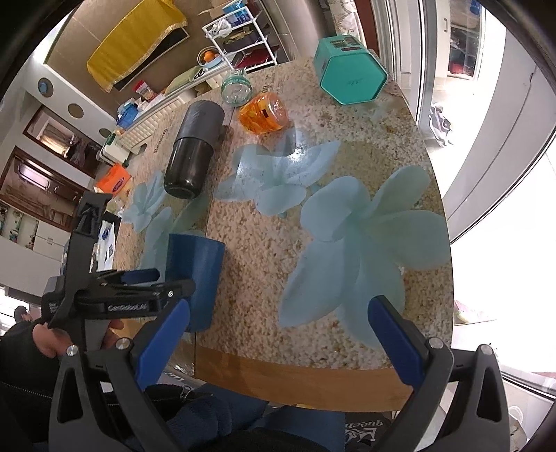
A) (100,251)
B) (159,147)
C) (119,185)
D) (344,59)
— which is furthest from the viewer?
(100,251)

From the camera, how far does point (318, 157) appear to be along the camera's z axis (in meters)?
0.281

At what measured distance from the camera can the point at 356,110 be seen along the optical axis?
0.282m

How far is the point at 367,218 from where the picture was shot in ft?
0.763

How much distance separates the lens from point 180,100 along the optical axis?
1.507 metres

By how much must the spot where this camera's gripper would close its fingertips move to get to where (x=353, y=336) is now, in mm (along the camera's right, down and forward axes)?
(77, 70, 71)

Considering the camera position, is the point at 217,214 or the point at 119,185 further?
the point at 119,185

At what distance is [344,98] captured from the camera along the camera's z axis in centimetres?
27.8

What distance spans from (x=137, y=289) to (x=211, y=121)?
29.8 centimetres

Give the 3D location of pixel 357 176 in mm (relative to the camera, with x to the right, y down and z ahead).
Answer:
(98, -76, 252)

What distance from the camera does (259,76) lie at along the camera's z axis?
0.409 meters

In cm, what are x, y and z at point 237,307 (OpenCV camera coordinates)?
(-5.4, 9.1, 25.8)

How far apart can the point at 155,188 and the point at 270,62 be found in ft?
4.363

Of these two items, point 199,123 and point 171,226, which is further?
point 171,226

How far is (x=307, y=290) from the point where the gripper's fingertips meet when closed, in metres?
0.112

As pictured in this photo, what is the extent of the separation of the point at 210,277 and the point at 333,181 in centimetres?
19.3

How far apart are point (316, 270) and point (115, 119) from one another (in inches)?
123.29

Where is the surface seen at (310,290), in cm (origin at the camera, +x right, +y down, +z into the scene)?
(3.5, 6.1, 23.3)

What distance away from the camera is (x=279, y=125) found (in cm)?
29.5

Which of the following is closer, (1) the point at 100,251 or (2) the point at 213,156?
(2) the point at 213,156

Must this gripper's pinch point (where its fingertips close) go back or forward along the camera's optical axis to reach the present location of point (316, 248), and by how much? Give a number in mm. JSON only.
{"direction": "forward", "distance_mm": 116}

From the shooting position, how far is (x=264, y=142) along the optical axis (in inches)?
12.83

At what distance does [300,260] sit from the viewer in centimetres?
24.8

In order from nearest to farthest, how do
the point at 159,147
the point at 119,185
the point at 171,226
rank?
the point at 171,226 < the point at 159,147 < the point at 119,185

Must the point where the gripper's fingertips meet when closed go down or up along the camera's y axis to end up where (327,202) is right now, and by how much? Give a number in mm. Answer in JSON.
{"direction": "up", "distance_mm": 78}

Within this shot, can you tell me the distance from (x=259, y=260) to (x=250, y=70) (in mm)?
1565

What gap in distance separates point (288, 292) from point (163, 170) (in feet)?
1.307
